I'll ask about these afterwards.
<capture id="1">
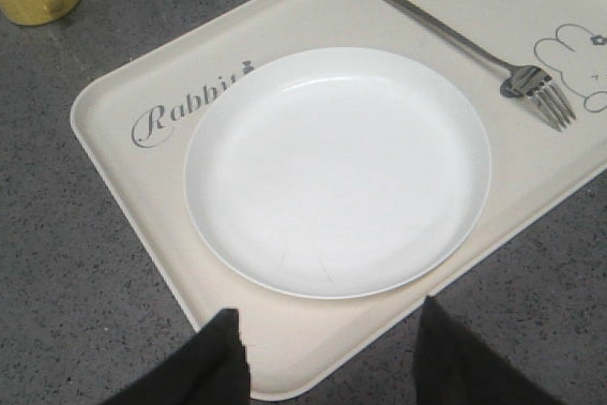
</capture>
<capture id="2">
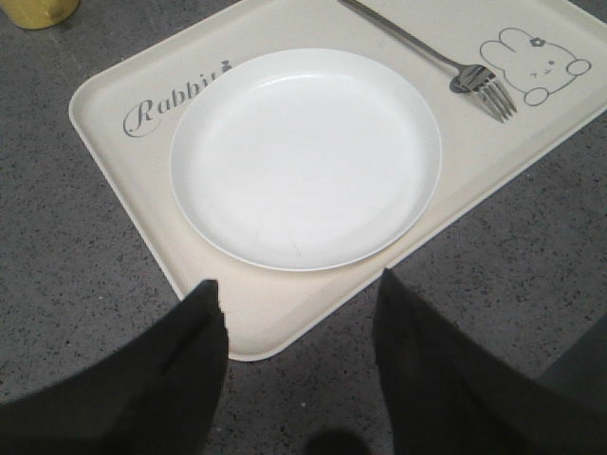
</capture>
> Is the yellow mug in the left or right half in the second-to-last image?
Left
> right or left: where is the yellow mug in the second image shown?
Left
